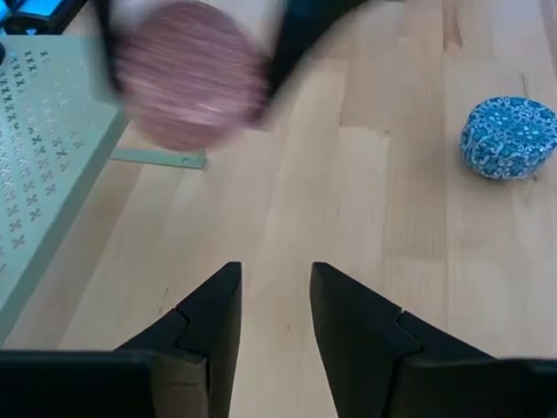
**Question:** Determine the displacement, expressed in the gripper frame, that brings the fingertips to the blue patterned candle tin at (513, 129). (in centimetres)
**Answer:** 19.9cm to the right, 1.8cm up, 19.5cm forward

